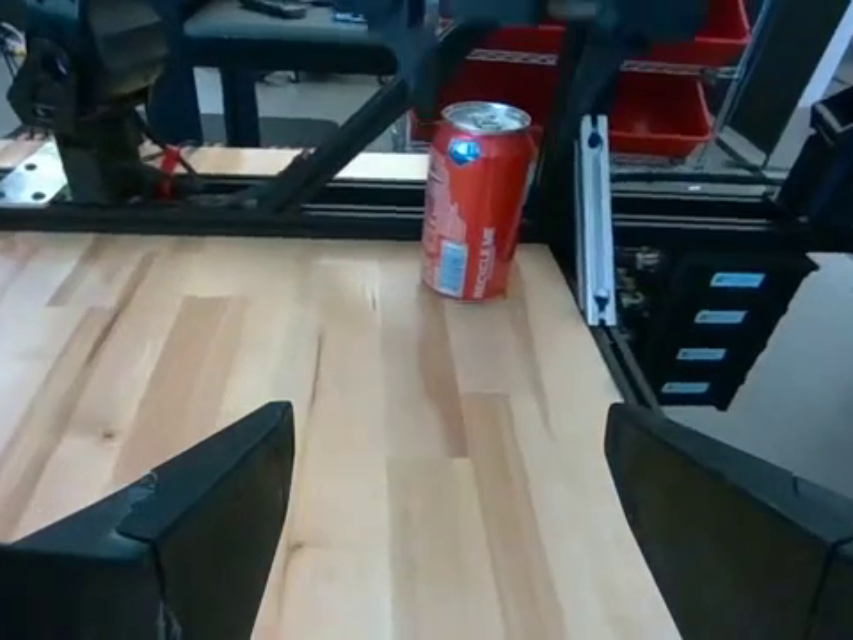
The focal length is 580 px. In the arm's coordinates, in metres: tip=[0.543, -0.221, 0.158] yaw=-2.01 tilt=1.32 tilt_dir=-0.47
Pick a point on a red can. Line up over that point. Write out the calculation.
Red can: at (480, 162)
Spot straight below the gripper: below the image
Error right in the image: about 0.040 m
Error up in the image: about 0.252 m
Image right, in the arm's axes = (cos(yaw), sin(yaw)) = (cos(-2.01), sin(-2.01)) = (-0.425, -0.905)
Image up, in the arm's axes = (-sin(yaw), cos(yaw)) = (0.905, -0.425)
Move = error right * image right + error up * image up = 0.040 * (-0.425, -0.905) + 0.252 * (0.905, -0.425) = (0.211, -0.143) m
Goal = tip + move = (0.543, -0.221) + (0.211, -0.143) = (0.754, -0.364) m
Distance to move = sqrt(0.211^2 + (-0.143)^2) = 0.255 m
Lined up to begin with (within 0.02 m)? 0.255 >= 0.02, so no
